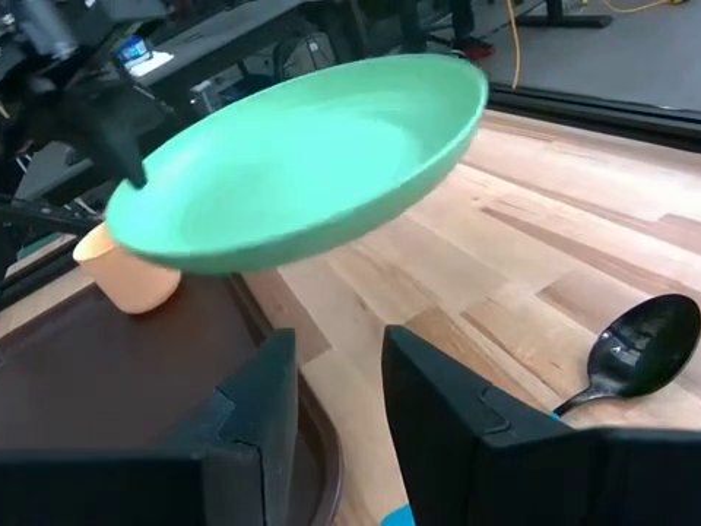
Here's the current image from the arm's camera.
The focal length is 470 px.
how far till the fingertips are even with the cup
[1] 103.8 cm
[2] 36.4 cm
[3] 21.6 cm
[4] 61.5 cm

[2]

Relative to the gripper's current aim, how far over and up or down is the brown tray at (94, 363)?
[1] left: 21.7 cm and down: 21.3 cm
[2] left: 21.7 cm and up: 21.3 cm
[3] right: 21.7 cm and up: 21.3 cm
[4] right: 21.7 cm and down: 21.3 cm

[1]

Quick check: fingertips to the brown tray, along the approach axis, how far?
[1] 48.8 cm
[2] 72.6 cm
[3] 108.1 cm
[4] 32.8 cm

[4]

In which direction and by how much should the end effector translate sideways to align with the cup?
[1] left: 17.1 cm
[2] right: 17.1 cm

[1]

